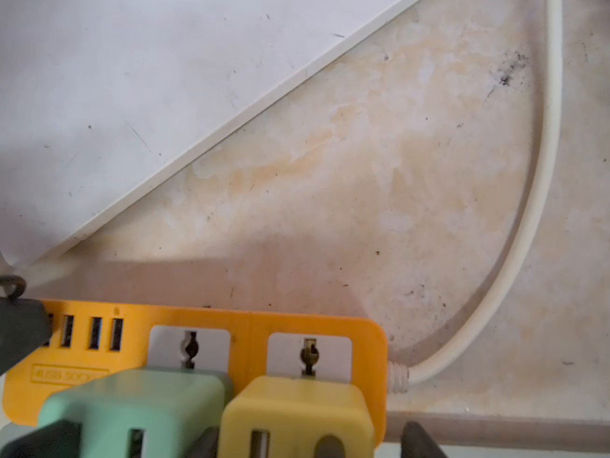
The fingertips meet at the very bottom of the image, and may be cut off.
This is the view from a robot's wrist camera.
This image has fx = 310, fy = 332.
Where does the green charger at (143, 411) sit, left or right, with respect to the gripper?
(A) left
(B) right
A

